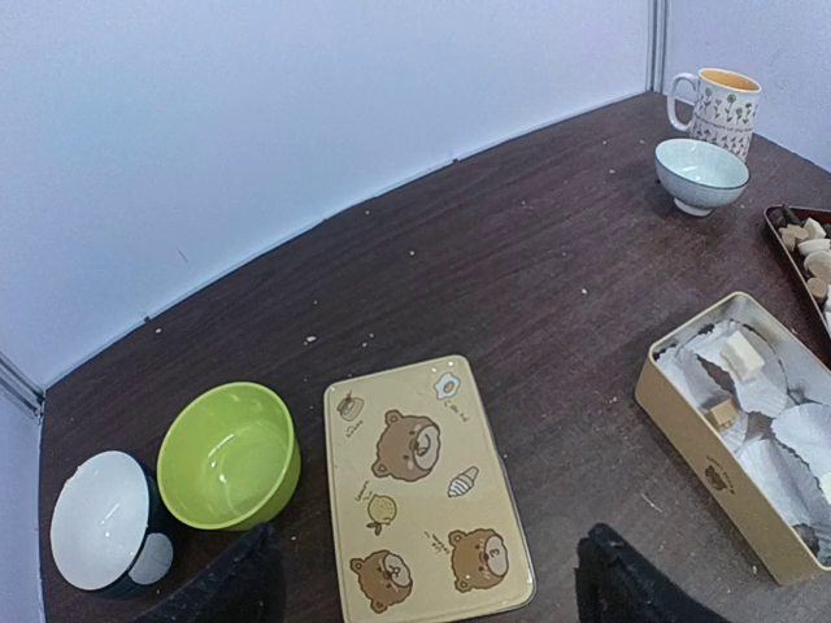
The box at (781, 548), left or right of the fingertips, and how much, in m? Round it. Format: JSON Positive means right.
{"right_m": 0.21}

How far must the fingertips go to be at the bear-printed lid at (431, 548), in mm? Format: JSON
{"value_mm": 171}

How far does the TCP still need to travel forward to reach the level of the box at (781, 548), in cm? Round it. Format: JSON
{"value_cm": 4}

